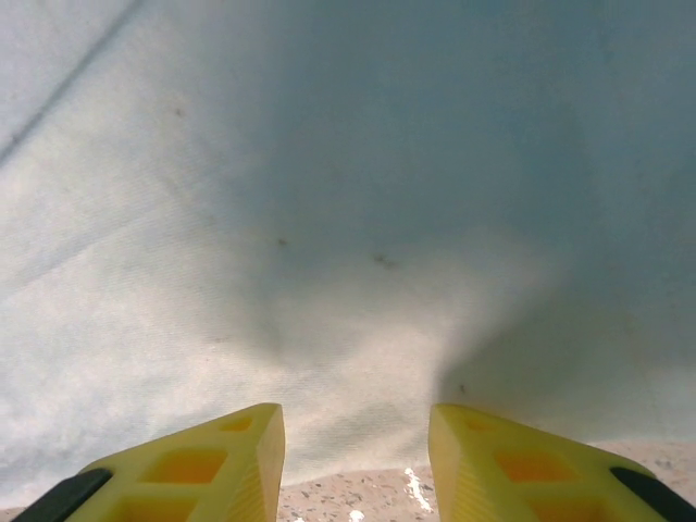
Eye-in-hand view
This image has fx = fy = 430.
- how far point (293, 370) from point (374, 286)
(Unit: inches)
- 1.4 in
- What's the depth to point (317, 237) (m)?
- 0.084 m
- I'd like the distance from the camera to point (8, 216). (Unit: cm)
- 10.3 cm
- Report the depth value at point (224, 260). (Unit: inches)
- 3.7 in
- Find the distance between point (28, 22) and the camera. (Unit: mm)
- 76 mm
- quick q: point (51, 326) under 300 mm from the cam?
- yes
